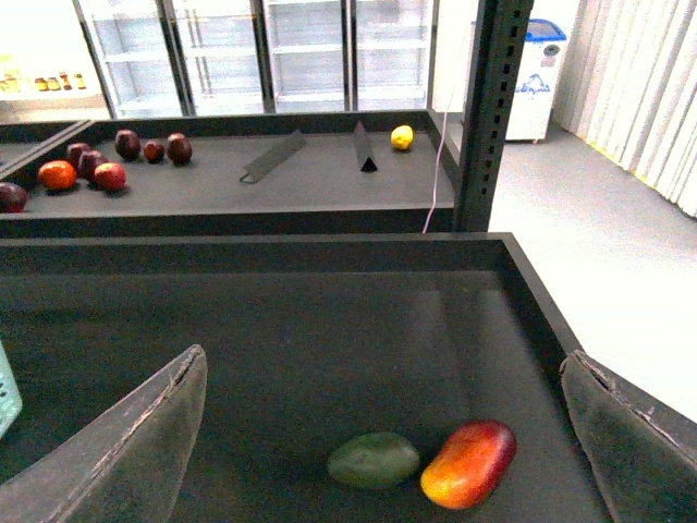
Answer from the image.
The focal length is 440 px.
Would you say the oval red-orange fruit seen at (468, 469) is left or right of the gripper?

right

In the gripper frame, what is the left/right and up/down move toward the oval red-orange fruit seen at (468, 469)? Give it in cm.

right by 11.5 centimetres, then down by 33.4 centimetres

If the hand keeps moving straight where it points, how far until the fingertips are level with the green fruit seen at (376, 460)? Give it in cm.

21.8 centimetres

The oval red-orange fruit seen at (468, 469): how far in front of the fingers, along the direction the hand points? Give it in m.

0.206 metres

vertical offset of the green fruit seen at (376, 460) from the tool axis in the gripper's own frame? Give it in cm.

down by 33.8 centimetres

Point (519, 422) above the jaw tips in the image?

no

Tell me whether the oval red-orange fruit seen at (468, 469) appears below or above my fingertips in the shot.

below

